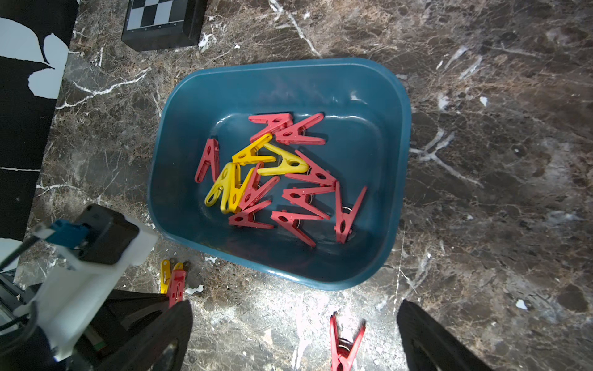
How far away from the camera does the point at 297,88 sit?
20.4cm

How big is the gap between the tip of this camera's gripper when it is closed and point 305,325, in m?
0.145

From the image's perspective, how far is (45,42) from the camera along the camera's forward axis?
47.3 centimetres

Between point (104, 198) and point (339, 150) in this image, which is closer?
point (339, 150)

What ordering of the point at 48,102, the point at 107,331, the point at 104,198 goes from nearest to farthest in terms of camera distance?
1. the point at 107,331
2. the point at 104,198
3. the point at 48,102

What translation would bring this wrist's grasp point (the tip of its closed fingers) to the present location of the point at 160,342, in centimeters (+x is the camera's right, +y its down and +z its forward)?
(-4.7, -0.1, -2.2)

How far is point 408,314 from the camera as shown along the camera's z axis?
8.7 cm

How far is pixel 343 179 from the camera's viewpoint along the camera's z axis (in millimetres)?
215

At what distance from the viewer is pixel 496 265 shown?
16.9 cm

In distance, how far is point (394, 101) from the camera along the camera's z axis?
0.156 meters

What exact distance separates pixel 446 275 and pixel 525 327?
5.8cm

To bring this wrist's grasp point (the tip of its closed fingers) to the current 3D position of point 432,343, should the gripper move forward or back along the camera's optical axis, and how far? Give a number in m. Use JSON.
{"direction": "back", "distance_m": 0.023}

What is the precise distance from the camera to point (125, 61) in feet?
1.241

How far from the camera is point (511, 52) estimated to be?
0.180m

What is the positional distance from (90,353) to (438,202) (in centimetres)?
29.5

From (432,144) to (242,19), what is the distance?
289 mm

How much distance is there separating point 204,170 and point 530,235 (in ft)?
1.067

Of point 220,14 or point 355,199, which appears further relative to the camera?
point 220,14

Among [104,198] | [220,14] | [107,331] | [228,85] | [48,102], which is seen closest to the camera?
[107,331]

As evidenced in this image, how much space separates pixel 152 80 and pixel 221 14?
0.153 m

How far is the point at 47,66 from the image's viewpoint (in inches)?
18.79

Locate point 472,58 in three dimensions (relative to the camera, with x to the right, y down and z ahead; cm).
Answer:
(16.4, -11.3, 19.0)

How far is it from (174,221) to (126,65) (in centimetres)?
33.2

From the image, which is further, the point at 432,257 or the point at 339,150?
the point at 339,150

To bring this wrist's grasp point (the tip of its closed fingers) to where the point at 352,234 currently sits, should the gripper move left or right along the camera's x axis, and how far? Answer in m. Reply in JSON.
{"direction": "right", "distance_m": 0.058}

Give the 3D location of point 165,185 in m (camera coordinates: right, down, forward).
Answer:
(-0.143, -0.005, 0.233)

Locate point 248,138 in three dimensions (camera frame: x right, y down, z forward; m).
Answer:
(-0.056, -0.061, 0.262)
